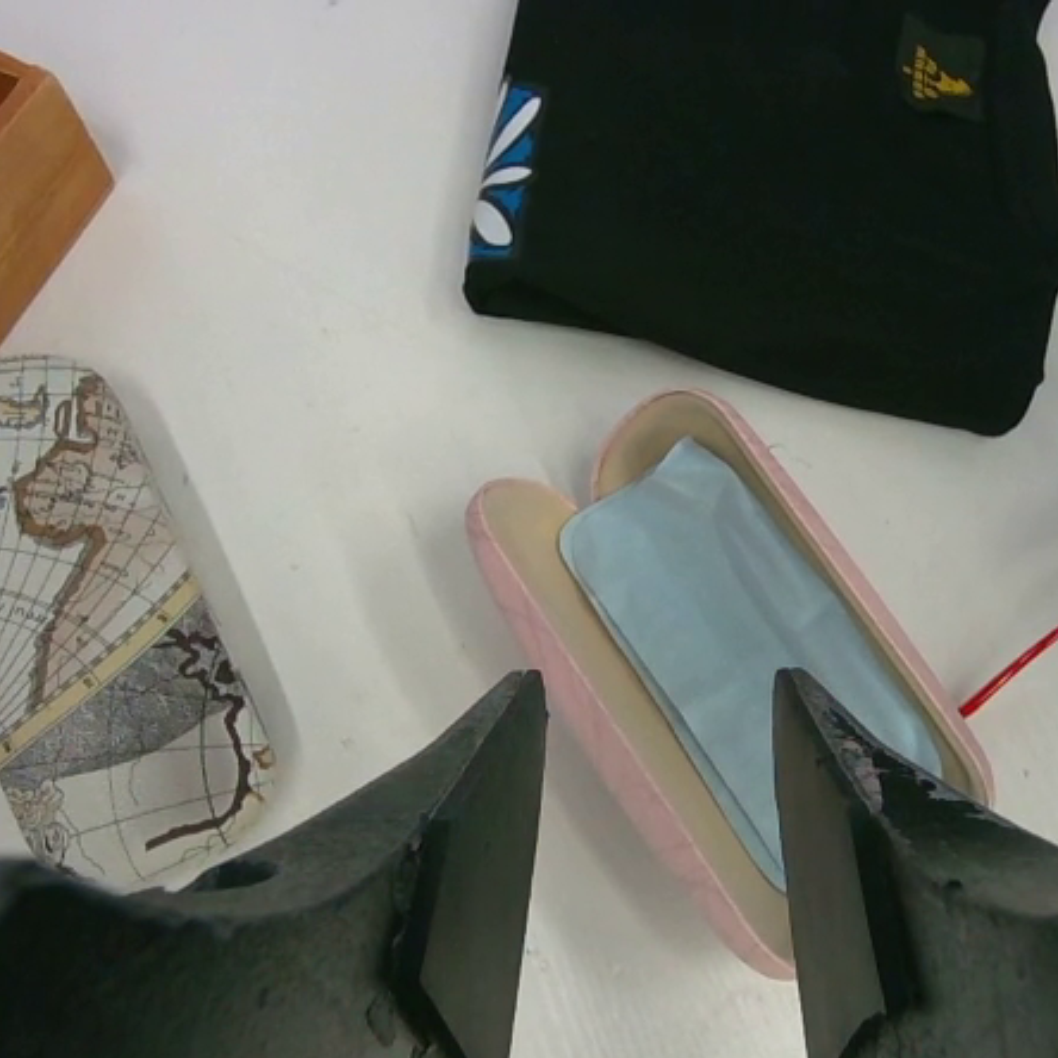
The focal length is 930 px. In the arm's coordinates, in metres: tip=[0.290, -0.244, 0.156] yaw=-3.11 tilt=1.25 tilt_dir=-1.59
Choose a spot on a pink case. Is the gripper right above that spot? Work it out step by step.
Pink case: pixel (599, 696)
Where the gripper would land: (606, 776)
Offset right in the image ≈ -0.002 m
Offset up in the image ≈ 0.019 m
Image right, in the arm's axes = (cos(yaw), sin(yaw)) = (cos(-3.11), sin(-3.11)) = (-1.000, -0.032)
Image up, in the arm's axes = (-sin(yaw), cos(yaw)) = (0.032, -1.000)
Move = offset right × image right + offset up × image up = -0.002 × (-1.000, -0.032) + 0.019 × (0.032, -1.000) = (0.003, -0.019) m
Goal = tip + move = (0.290, -0.244) + (0.003, -0.019) = (0.293, -0.263) m
Length of the move = √(0.003² + (-0.019)²) = 0.019 m
Lined up (within 0.02 m)? 0.019 < 0.02, so yes
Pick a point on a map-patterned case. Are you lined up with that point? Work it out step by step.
Map-patterned case: pixel (122, 732)
Where the gripper would land: (606, 776)
Offset right in the image ≈ -0.122 m
Offset up in the image ≈ 0.010 m
Image right, in the arm's axes = (cos(yaw), sin(yaw)) = (cos(-3.11), sin(-3.11)) = (-1.000, -0.032)
Image up, in the arm's axes = (-sin(yaw), cos(yaw)) = (0.032, -1.000)
Move = offset right × image right + offset up × image up = -0.122 × (-1.000, -0.032) + 0.010 × (0.032, -1.000) = (0.122, -0.006) m
Goal = tip + move = (0.290, -0.244) + (0.122, -0.006) = (0.412, -0.250) m
Length of the move = √(0.122² + (-0.006)²) = 0.122 m
Lined up (within 0.02 m)? 0.122 ≥ 0.02, so no
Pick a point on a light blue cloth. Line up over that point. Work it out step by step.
Light blue cloth: pixel (680, 558)
Where the gripper would land: (606, 776)
Offset right in the image ≈ 0.023 m
Offset up in the image ≈ 0.071 m
Image right, in the arm's axes = (cos(yaw), sin(yaw)) = (cos(-3.11), sin(-3.11)) = (-1.000, -0.032)
Image up, in the arm's axes = (-sin(yaw), cos(yaw)) = (0.032, -1.000)
Move = offset right × image right + offset up × image up = 0.023 × (-1.000, -0.032) + 0.071 × (0.032, -1.000) = (-0.021, -0.072) m
Goal = tip + move = (0.290, -0.244) + (-0.021, -0.072) = (0.269, -0.316) m
Length of the move = √((-0.021)² + (-0.072)²) = 0.075 m
Lined up before moving (within 0.02 m)? 0.075 ≥ 0.02, so no
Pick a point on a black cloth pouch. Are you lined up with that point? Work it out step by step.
Black cloth pouch: pixel (801, 196)
Where the gripper would land: (606, 776)
Offset right in the image ≈ 0.068 m
Offset up in the image ≈ 0.210 m
Image right, in the arm's axes = (cos(yaw), sin(yaw)) = (cos(-3.11), sin(-3.11)) = (-1.000, -0.032)
Image up, in the arm's axes = (-sin(yaw), cos(yaw)) = (0.032, -1.000)
Move = offset right × image right + offset up × image up = 0.068 × (-1.000, -0.032) + 0.210 × (0.032, -1.000) = (-0.061, -0.212) m
Goal = tip + move = (0.290, -0.244) + (-0.061, -0.212) = (0.229, -0.456) m
Length of the move = √((-0.061)² + (-0.212)²) = 0.221 m
Lined up (within 0.02 m)? 0.221 ≥ 0.02, so no
